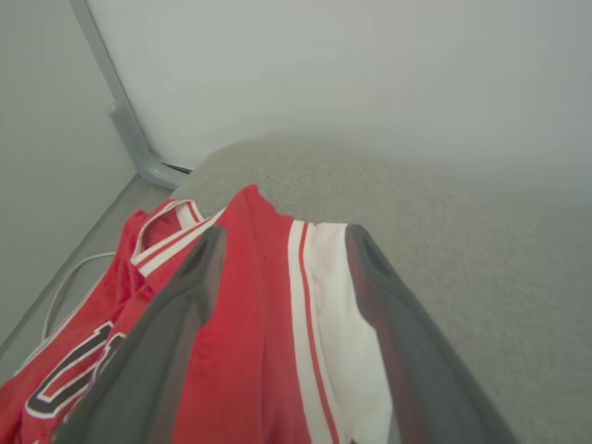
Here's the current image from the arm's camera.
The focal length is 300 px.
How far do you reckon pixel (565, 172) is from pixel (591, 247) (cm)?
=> Approximately 19.2 cm.
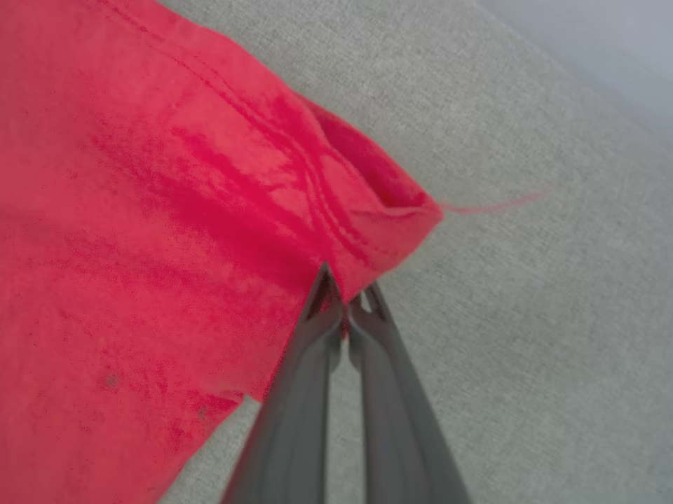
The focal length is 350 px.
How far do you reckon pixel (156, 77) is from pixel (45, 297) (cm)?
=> Approximately 11.2 cm.
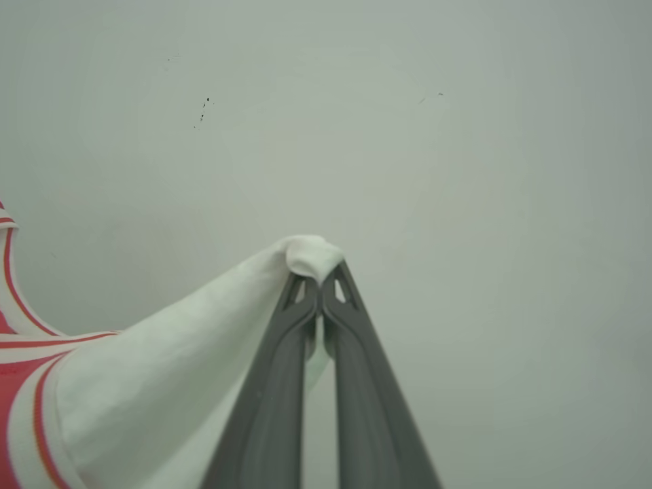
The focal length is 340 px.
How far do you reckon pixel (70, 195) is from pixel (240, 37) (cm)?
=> Approximately 38.6 cm.
